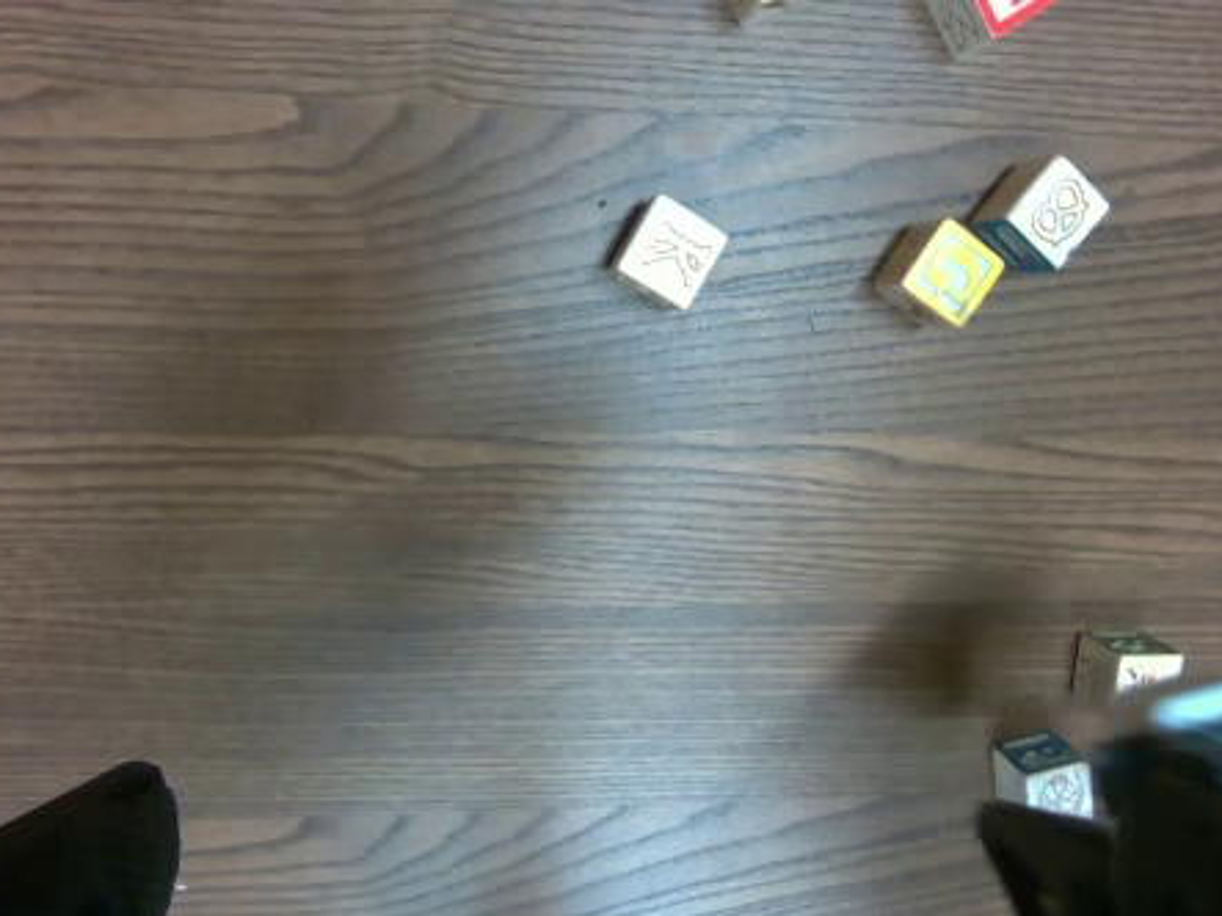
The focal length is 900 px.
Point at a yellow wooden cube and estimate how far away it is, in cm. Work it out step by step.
Position in the image: (939, 274)
Edge pixels: (901, 245), (981, 303)
Size in pixels = sqrt((981 - 901)**2 + (303 - 245)**2) = 99 px
True size ~ 3.7 cm
Distance = focal length * true size / size in pixels = 900 * 3.7 / 99 = 33.6 cm
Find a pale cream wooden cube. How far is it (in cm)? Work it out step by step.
Position in the image: (668, 257)
Edge pixels: (646, 293), (694, 212)
Size in pixels = sqrt((694 - 646)**2 + (293 - 212)**2) = 94 px
True size ~ 3.2 cm
Distance = focal length * true size / size in pixels = 900 * 3.2 / 94 = 30.6 cm
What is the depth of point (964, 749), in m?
0.405
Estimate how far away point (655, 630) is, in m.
0.375
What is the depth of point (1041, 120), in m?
0.350
